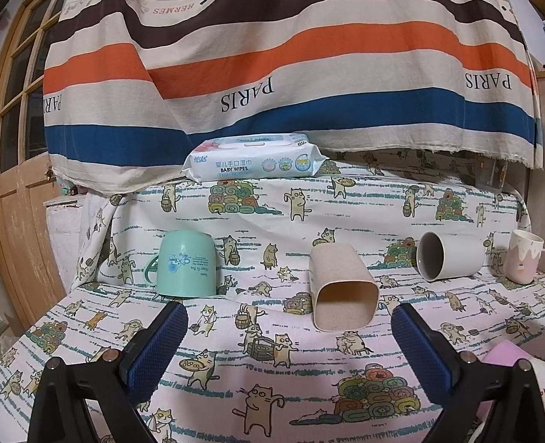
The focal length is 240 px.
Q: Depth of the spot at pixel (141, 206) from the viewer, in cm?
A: 35.8cm
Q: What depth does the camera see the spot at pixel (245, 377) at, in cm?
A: 18.4cm
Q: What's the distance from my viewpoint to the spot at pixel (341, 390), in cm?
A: 16.5cm
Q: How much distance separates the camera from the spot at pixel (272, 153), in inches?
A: 13.6in
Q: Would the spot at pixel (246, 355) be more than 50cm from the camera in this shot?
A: No
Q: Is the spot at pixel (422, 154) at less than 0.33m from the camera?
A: No
